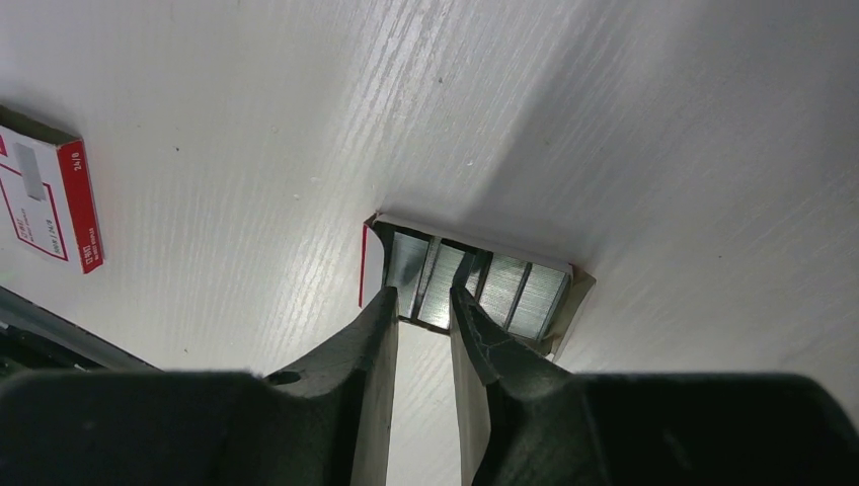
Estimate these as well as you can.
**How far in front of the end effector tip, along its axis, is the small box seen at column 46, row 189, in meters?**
0.047 m from the fingertips.

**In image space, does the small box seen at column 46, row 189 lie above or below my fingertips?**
In the 2D image, the small box seen at column 46, row 189 is above the fingertips.

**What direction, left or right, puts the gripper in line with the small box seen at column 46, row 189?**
The answer is left.

